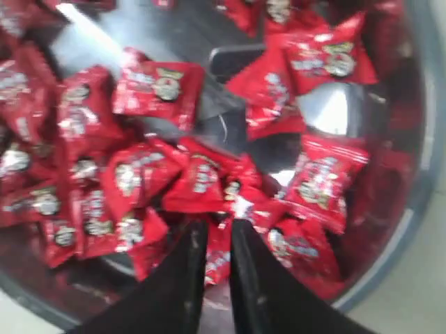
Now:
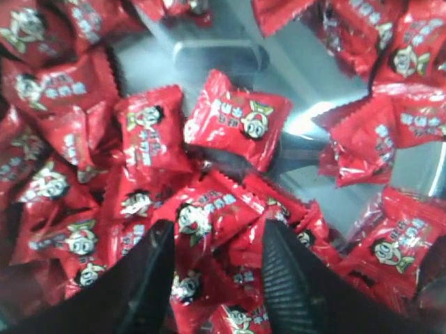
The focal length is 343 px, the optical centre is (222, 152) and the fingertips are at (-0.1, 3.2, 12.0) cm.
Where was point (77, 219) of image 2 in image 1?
[39, 186]
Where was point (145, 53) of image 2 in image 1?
[70, 40]
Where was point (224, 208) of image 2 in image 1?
[151, 163]
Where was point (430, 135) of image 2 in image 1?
[318, 76]
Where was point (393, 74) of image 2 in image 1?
[274, 25]
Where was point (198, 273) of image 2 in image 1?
[139, 220]
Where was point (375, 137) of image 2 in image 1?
[269, 85]
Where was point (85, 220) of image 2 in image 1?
[46, 187]
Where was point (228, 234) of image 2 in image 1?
[158, 185]
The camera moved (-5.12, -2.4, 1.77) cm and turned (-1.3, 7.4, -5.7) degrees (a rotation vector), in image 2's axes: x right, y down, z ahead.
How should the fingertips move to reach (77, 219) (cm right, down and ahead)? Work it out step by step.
Match in image 1: (39, 186)
Lens distortion: small
Corrected for the turn = (39, 186) rotated by (1.3, -7.4, 5.7) degrees = (-24, 159)
Shift in x = -24 - 77 = -101 px
Pixels from centre = -24 - 222 = -246 px
Depth = (focal length * move right - pixels from centre * move ahead) / shift = (343 * (-5.12) - (-246) * 1.77) / (-101) = (-1756.16 - (-435.42)) / (-101) = -1320.74 / (-101) = 13.1 cm
Right of the camera = (x - centre x) * depth / focal length = (77 - 222) * 13.1 / 343 = -5.5 cm
Down from the camera = (y - centre y) * depth / focal length = (219 - 152) * 13.1 / 343 = 2.6 cm
From the fingertips = (right, down, depth) - fingertips = (-5.5, 2.6, 13.1) - (-0.1, 3.2, 12.0) = (-5.4, -0.6, 1.1) cm
Between the fingers? no
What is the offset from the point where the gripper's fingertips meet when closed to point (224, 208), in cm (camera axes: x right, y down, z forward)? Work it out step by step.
Match in image 1: (151, 163)
Lens distortion: small
Corrected for the turn = (151, 163) rotated by (1.3, -7.4, 5.7) degrees = (103, 146)
Shift in x = 103 - 224 = -121 px
Pixels from centre = 103 - 222 = -119 px
Depth = (focal length * move right - pixels from centre * move ahead) / shift = (343 * (-5.12) - (-119) * 1.77) / (-121) = (-1756.16 - (-210.63)) / (-121) = -1545.53 / (-121) = 12.8 cm
Right of the camera = (x - centre x) * depth / focal length = (224 - 222) * 12.8 / 343 = 0.1 cm
Down from the camera = (y - centre y) * depth / focal length = (208 - 152) * 12.8 / 343 = 2.1 cm
From the fingertips = (right, down, depth) - fingertips = (0.1, 2.1, 12.8) - (-0.1, 3.2, 12.0) = (0.2, -1.1, 0.8) cm
Between the fingers? maybe
